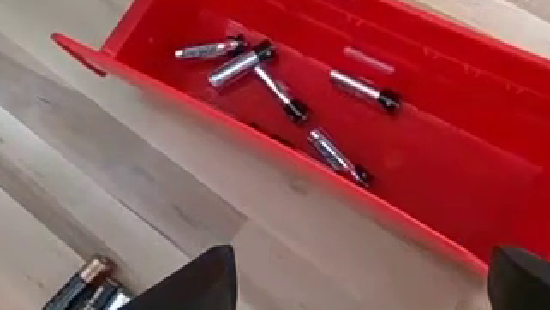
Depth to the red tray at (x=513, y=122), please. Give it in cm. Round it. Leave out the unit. 31
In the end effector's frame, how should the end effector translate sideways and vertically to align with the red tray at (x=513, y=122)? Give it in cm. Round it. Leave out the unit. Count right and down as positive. (10, 3)
